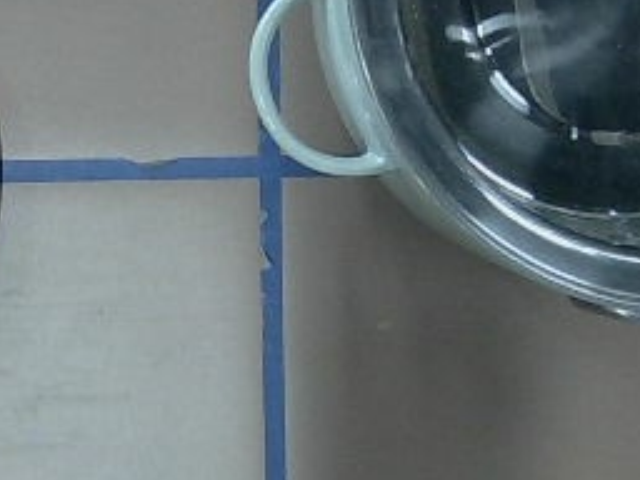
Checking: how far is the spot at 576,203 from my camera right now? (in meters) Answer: 0.476 m
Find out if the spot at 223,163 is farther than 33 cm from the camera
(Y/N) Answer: Y
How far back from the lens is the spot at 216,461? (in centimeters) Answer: 53.8 cm
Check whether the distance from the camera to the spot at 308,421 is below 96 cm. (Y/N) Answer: Y
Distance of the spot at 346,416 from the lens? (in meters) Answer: 0.539 m
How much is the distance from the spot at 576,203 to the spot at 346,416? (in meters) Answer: 0.146 m
